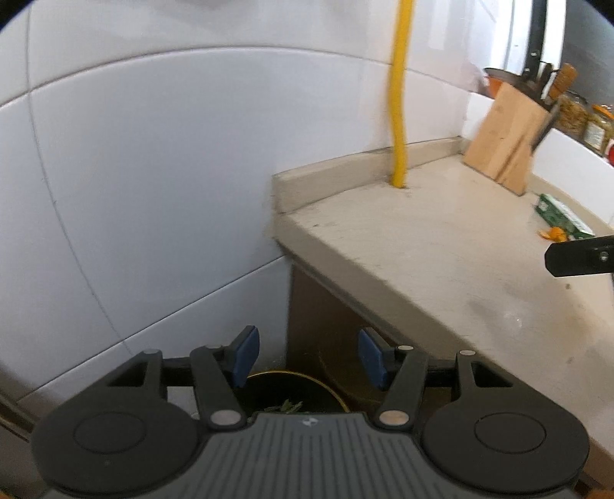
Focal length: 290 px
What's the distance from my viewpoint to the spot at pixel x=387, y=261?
roughly 10.1 inches
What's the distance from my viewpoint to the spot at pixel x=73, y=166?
roughly 5.5 inches
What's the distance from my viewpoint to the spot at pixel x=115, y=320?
roughly 9.0 inches
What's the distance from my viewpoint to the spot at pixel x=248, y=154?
roughly 9.8 inches
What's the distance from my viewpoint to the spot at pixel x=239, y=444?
roughly 2.0 inches
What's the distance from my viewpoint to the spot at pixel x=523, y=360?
roughly 6.9 inches
